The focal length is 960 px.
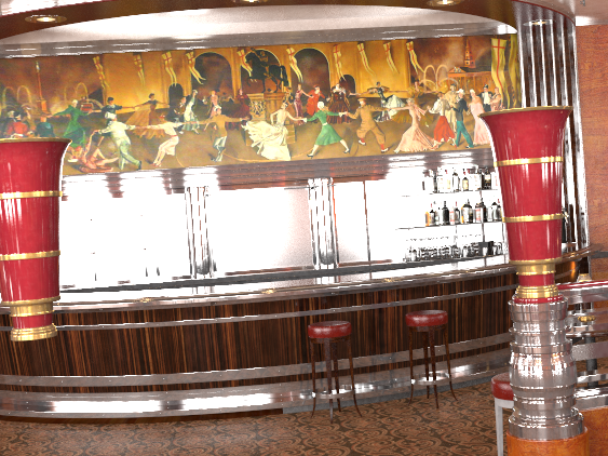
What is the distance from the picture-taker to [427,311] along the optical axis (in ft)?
25.9

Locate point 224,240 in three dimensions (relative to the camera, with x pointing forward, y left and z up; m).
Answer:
(11.15, 0.92, -0.14)

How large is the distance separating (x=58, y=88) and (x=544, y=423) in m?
8.28

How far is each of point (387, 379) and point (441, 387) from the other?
0.48m

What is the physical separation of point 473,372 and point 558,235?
16.3 feet

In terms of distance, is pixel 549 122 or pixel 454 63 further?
pixel 454 63

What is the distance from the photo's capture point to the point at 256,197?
1116 centimetres

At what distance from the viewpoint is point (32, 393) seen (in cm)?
873

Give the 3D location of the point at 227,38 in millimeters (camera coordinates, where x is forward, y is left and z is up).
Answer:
(10829, 856, 2130)

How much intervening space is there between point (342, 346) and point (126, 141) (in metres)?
4.06

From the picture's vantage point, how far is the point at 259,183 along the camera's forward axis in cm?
1115

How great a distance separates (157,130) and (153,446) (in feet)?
15.1

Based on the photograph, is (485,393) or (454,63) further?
(454,63)

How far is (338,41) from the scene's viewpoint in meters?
10.9

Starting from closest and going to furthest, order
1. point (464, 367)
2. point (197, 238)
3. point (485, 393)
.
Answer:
point (485, 393), point (464, 367), point (197, 238)

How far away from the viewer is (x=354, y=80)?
36.1ft

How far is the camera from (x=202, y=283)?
10.7m

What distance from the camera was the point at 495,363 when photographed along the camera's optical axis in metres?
8.88

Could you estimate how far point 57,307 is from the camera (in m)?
8.07

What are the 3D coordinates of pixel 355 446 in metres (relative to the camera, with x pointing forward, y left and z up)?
(6.69, -0.36, -1.53)

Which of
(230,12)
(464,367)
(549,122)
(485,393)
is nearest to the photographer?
(549,122)

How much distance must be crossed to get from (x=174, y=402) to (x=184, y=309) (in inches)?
32.2

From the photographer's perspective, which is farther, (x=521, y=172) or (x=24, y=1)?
(x=24, y=1)
